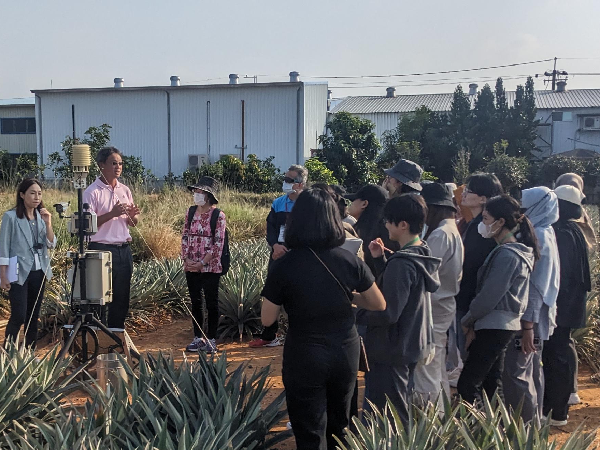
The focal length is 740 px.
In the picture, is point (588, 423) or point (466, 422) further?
point (588, 423)

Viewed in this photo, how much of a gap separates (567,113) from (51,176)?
31586 millimetres

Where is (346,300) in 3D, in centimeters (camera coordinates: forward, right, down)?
(349, 21, 36)

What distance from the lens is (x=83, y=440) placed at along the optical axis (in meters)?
3.01

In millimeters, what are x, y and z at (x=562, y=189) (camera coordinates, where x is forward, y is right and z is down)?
(5469, 1843, -244)

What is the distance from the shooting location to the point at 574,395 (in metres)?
5.75

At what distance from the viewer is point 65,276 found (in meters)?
8.65

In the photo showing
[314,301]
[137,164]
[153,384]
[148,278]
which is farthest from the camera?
[137,164]

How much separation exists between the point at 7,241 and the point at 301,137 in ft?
101

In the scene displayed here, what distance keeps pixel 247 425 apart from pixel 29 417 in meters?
1.31

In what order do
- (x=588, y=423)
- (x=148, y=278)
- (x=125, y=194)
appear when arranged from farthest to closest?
1. (x=148, y=278)
2. (x=125, y=194)
3. (x=588, y=423)

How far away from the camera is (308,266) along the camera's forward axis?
11.4 feet

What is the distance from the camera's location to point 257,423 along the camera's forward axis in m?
3.88

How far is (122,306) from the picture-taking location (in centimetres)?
654

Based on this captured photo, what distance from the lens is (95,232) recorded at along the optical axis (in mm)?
5686

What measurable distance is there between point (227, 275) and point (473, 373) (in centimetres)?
443

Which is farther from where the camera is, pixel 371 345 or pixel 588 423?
pixel 588 423

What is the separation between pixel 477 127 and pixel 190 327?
3621 cm

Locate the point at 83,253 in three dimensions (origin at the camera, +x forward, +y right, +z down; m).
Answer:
(5.45, -1.63, 0.21)

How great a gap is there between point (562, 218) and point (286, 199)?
2625 millimetres

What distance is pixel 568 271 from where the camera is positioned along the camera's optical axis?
5298mm

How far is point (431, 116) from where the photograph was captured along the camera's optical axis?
142 ft

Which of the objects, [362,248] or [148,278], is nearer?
[362,248]
